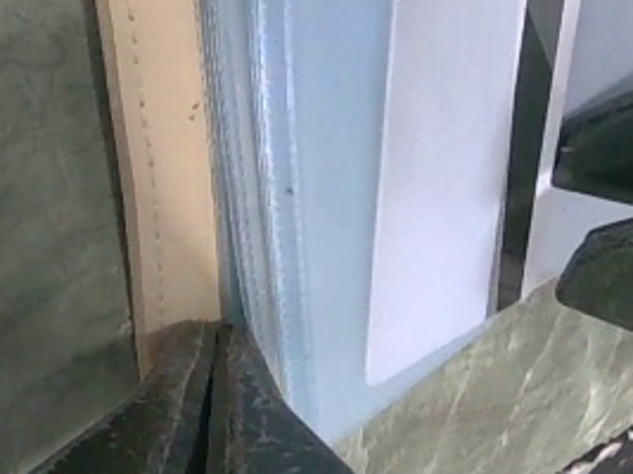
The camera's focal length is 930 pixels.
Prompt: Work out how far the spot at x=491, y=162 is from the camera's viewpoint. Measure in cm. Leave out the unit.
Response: 17

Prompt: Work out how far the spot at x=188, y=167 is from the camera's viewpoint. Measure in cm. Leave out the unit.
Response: 13

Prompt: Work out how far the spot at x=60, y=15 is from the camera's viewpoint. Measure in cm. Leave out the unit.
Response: 12

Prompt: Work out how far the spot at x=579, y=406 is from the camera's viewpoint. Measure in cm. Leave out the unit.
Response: 25

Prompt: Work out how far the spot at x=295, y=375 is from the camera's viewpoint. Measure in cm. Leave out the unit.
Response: 15

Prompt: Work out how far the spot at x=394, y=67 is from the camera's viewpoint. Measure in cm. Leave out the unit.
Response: 14

